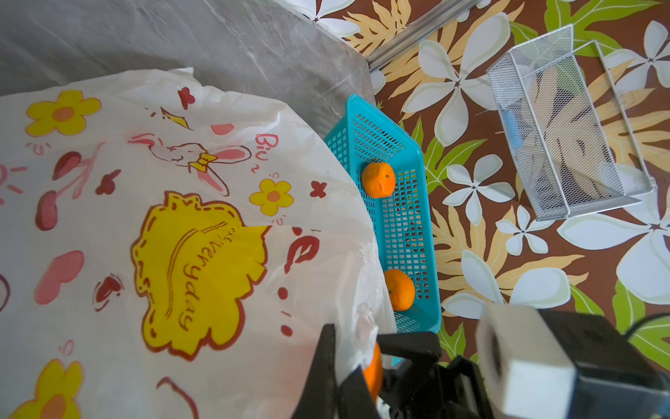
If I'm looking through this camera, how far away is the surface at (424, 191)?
489 mm.
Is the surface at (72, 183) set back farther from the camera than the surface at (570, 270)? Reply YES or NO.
NO.
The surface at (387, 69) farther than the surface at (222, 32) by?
352 mm.
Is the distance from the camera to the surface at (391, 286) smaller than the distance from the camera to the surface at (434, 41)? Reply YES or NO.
YES.
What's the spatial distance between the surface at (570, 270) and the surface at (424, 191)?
304 mm.
